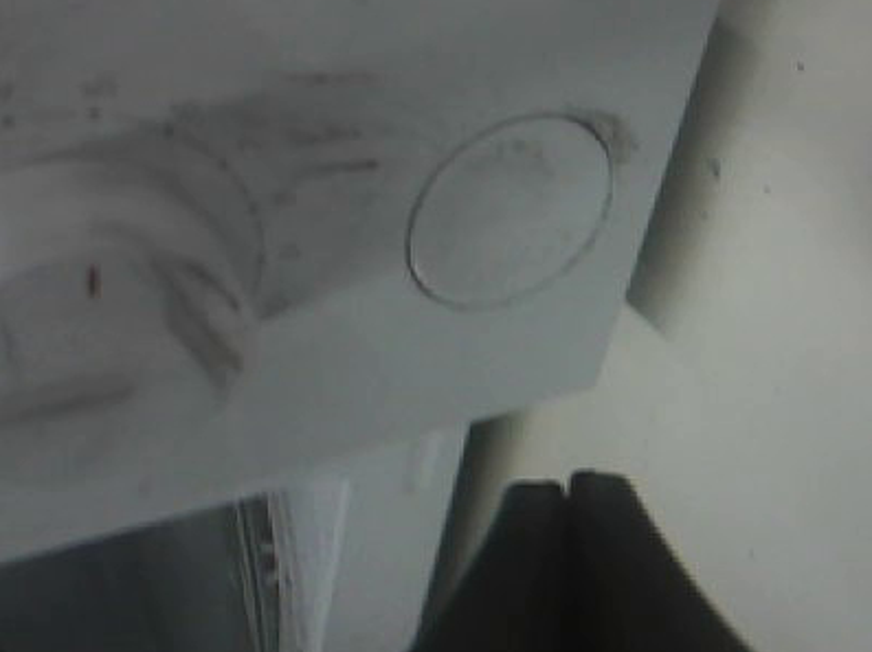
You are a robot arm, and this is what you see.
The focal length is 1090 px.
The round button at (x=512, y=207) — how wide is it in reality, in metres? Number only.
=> 0.034
